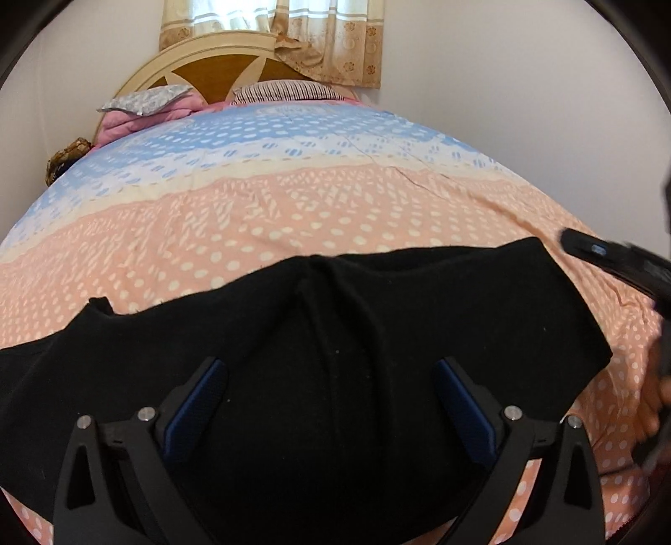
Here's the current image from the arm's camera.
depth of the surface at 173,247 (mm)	205
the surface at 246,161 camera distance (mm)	362
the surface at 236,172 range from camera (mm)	328
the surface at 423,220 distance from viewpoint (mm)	222
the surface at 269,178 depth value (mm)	306
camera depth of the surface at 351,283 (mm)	125
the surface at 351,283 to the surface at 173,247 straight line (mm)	177
